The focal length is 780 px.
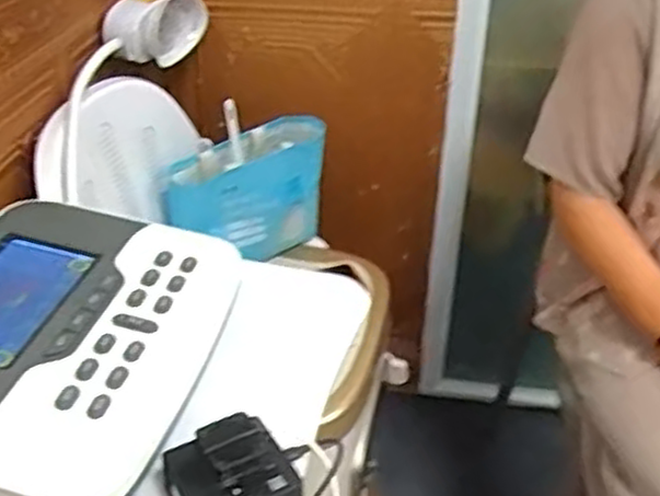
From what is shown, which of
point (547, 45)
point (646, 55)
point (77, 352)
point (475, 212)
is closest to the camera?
point (77, 352)

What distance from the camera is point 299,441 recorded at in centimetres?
59.6

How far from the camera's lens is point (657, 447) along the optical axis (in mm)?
873

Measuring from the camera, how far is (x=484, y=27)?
50.19 inches

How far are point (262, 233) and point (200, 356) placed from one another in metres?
0.618

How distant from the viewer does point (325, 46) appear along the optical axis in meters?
1.297

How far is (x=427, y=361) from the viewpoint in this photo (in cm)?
161.1

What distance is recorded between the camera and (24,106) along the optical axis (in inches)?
38.11

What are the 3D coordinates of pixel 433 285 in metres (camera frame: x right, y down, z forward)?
(0.201, 0.071, 1.543)

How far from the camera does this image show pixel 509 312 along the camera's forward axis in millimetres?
1535

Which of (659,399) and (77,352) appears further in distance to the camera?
(659,399)

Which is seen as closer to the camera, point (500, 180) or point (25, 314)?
point (25, 314)

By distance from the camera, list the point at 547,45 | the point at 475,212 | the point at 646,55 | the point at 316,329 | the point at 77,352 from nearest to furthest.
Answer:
the point at 77,352 → the point at 316,329 → the point at 646,55 → the point at 547,45 → the point at 475,212

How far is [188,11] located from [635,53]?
0.720 metres

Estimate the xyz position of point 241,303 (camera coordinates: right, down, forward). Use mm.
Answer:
(-80, 49, 695)

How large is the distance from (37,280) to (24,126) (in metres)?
0.394

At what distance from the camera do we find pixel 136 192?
1.101 metres

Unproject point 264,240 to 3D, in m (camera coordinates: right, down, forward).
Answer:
(-0.105, -0.013, 1.233)

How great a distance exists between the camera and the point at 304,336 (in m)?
0.693

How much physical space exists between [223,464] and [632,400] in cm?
56.6

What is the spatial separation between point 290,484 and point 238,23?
3.137ft

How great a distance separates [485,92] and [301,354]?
813 millimetres

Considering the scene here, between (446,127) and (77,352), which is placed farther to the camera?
(446,127)
